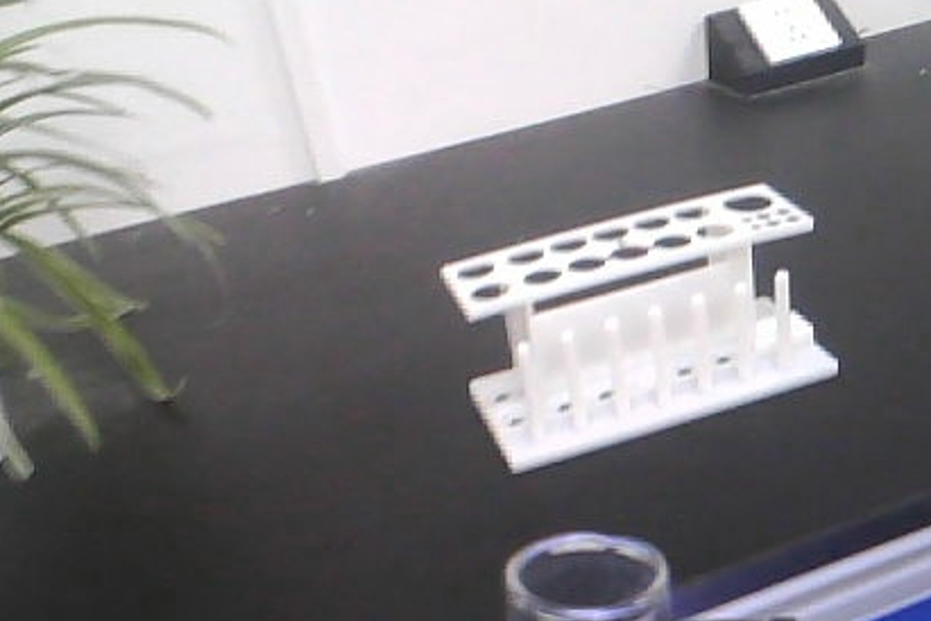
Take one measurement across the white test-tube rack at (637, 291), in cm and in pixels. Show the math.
Physical span ~ 13.3 cm
Opposite edges: (618, 218), (674, 424)
Span in the image = sqrt((674 - 618)**2 + (424 - 218)**2) = 213 px
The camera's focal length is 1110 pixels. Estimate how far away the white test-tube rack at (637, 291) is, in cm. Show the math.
Depth = focal length * physical span / span in the image = 1110 * 13.3 / 213 = 69.3 cm
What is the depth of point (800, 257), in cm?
83.6
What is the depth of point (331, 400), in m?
0.748
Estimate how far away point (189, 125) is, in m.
1.056
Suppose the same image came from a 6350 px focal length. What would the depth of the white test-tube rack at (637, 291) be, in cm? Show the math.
Depth = focal length * physical span / span in the image = 6350 * 13.3 / 213 = 396.5 cm
